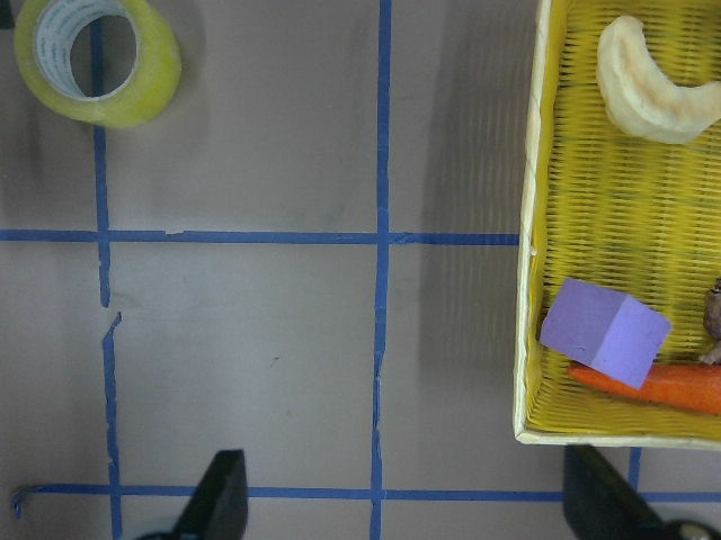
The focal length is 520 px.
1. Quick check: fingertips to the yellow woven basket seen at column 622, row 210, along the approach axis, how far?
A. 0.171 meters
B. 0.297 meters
B. 0.297 meters
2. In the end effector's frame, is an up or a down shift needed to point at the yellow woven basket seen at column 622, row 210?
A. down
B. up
B. up
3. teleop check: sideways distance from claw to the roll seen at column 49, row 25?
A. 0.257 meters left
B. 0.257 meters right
A. 0.257 meters left
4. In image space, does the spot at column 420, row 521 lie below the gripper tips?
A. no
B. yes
B. yes
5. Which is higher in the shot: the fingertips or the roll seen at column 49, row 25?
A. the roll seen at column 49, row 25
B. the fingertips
A. the roll seen at column 49, row 25
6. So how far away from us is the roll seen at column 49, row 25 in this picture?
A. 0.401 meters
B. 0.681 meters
A. 0.401 meters
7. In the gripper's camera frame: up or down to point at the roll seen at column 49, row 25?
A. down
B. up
B. up
